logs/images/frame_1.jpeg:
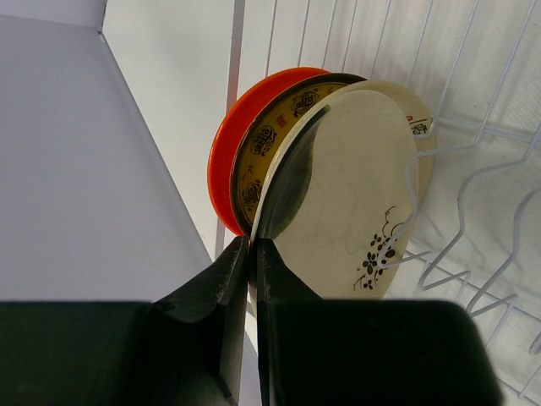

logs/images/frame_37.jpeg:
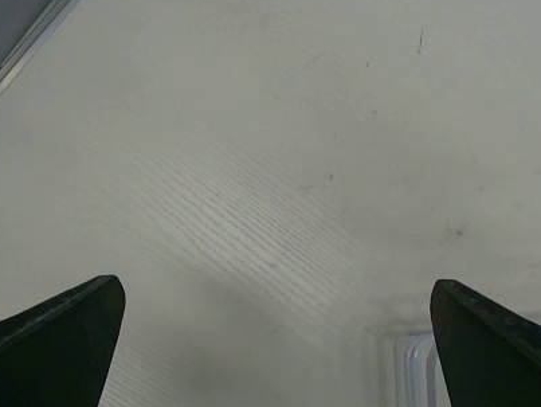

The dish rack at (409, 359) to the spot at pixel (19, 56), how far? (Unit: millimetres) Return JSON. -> {"estimate_mm": 312}
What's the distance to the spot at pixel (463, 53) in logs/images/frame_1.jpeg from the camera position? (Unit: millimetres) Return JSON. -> {"estimate_mm": 234}
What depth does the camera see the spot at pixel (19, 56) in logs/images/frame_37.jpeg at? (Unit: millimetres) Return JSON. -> {"estimate_mm": 336}
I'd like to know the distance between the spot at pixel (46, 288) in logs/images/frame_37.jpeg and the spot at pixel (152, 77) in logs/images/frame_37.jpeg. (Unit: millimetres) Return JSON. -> {"estimate_mm": 145}
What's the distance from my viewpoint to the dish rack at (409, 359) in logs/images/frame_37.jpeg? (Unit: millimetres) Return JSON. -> {"estimate_mm": 329}
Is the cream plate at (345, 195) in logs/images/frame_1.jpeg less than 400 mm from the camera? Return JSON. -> {"estimate": true}
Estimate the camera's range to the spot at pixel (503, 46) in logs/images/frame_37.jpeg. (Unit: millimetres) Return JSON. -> {"estimate_mm": 367}
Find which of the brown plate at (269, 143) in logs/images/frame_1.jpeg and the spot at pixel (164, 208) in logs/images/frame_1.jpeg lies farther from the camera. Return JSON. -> {"estimate": "spot at pixel (164, 208) in logs/images/frame_1.jpeg"}
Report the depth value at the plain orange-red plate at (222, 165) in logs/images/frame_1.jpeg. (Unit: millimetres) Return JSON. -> {"estimate_mm": 237}
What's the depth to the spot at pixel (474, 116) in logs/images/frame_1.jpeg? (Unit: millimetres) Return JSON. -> {"estimate_mm": 237}
